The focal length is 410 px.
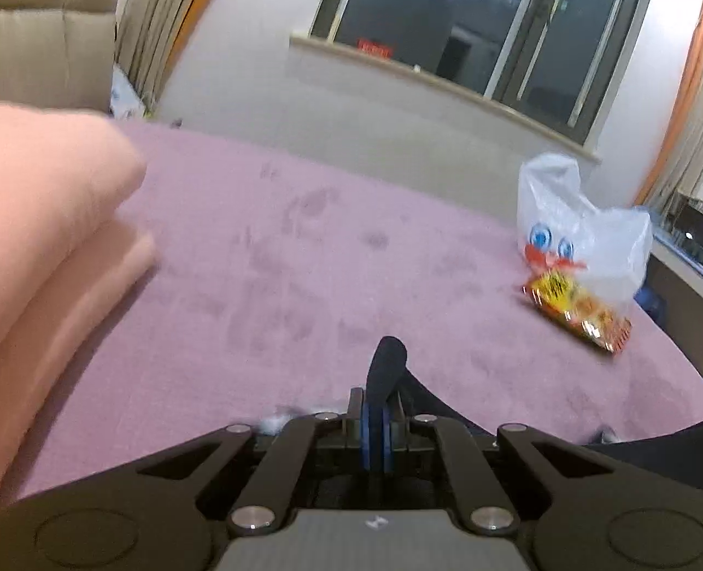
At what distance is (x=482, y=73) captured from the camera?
1727mm

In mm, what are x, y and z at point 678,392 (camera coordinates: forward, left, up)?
(660, -708, -227)

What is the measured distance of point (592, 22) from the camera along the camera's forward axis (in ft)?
5.131

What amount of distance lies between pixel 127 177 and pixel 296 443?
422 millimetres

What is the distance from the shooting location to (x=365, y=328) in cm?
53.7

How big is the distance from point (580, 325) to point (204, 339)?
0.654 metres

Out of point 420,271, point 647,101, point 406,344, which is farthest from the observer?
point 647,101

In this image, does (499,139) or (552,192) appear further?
(499,139)

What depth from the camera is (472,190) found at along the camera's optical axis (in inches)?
74.68

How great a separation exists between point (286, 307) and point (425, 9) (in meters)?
1.716

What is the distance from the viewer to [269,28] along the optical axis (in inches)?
58.70

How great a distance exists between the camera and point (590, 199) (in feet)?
6.494

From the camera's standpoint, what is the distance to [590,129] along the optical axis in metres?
1.863

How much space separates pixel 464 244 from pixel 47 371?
35.22 inches

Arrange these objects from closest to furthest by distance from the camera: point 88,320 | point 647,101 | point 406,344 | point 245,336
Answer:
1. point 88,320
2. point 245,336
3. point 406,344
4. point 647,101

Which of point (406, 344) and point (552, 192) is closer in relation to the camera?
point (406, 344)

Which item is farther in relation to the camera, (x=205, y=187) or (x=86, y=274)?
(x=205, y=187)

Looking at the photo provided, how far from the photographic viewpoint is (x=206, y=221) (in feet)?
2.162

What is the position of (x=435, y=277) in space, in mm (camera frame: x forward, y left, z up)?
(747, -155, 15)

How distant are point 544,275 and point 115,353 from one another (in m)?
0.745

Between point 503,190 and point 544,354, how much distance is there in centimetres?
148.4

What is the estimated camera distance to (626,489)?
0.056 meters

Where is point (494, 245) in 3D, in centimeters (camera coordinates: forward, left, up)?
(104.7, -38.0, 11.0)
